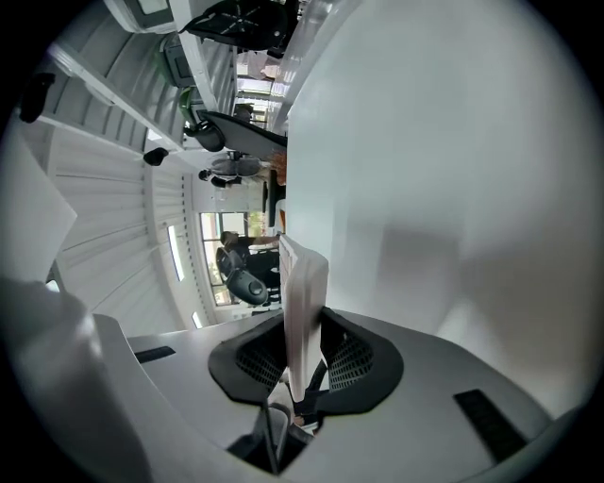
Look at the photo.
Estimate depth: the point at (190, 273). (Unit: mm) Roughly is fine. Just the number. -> 3484
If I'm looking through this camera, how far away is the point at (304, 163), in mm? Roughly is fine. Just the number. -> 285
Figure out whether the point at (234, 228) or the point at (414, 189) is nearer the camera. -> point at (414, 189)
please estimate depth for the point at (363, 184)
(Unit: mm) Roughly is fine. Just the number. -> 139
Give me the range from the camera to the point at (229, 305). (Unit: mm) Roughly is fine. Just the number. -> 4344
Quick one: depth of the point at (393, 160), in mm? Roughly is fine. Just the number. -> 102
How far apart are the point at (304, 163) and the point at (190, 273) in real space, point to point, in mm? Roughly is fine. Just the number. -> 4837
